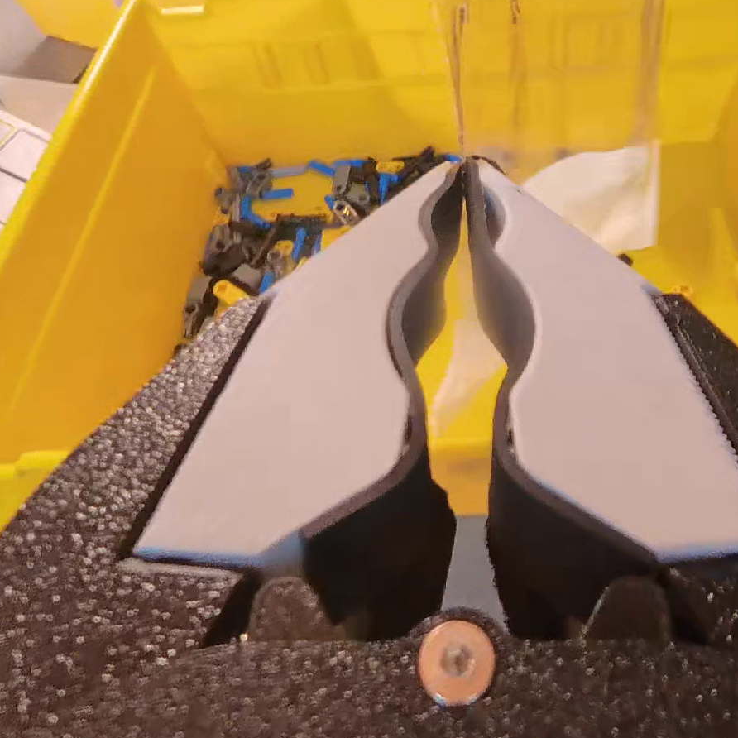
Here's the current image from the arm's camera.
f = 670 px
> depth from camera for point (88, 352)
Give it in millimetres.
263
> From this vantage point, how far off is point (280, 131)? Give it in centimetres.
34.0
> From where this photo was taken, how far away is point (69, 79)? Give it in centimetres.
43.6
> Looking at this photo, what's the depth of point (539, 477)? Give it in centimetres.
7.3
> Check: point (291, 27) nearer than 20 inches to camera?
Yes
